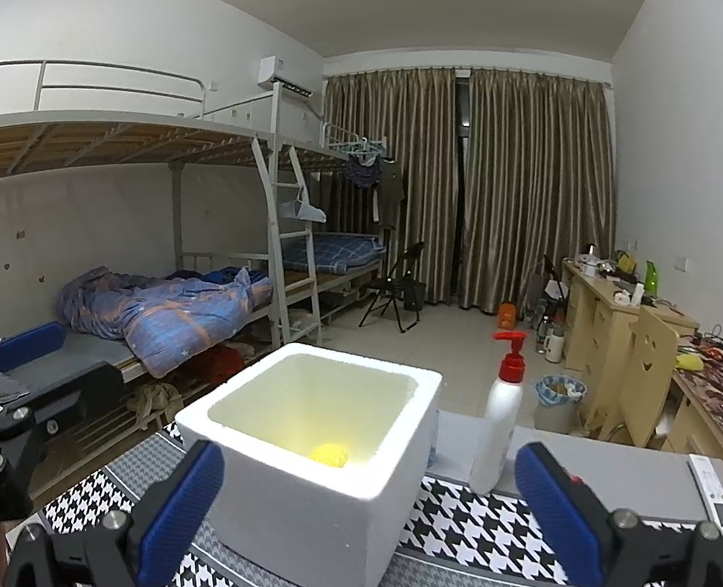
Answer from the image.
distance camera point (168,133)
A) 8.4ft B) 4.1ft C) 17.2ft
B)
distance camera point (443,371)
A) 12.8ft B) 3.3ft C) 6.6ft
C)
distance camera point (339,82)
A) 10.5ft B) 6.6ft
A)
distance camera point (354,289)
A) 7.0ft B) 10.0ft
B)
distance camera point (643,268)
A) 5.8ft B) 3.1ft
A)
